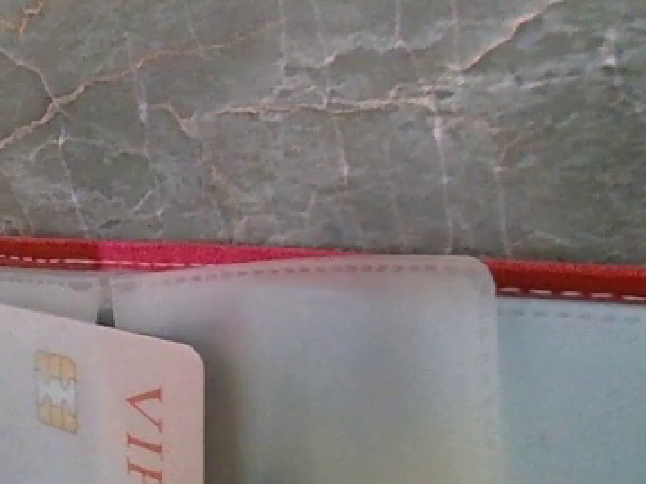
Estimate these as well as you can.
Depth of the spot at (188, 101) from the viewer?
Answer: The spot at (188, 101) sits about 10 cm away.
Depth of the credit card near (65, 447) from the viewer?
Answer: The credit card near (65, 447) sits about 11 cm away.
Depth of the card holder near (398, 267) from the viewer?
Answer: The card holder near (398, 267) sits about 9 cm away.
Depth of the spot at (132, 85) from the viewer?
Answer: The spot at (132, 85) sits about 10 cm away.
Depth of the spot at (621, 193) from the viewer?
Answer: The spot at (621, 193) sits about 8 cm away.
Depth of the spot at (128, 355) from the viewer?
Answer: The spot at (128, 355) sits about 10 cm away.
